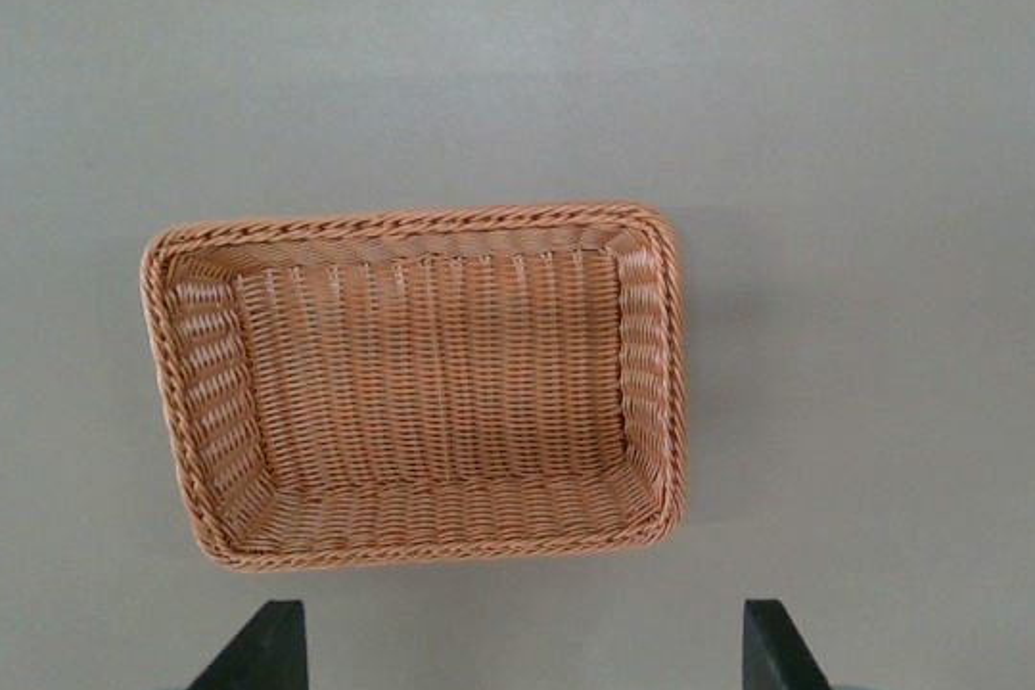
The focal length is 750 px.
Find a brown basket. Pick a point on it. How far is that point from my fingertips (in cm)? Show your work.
Where the fingertips would meet: at (527, 617), depth ≈ 16.4 cm
Brown basket: at (441, 384), depth ≈ 55.2 cm
Forward = object depth - fingertip depth = 55.2 - 16.4 = 38.8 cm
Right of the fingertips ≈ -8.8 cm
Down from the fingertips ≈ -2.7 cm
Distance = √(forward² + right² + down²) = √(38.8² + (-8.8)² + (-2.7)²) = 39.9 cm
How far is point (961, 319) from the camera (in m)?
0.560
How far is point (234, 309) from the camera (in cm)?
53.0
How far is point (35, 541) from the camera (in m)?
0.571
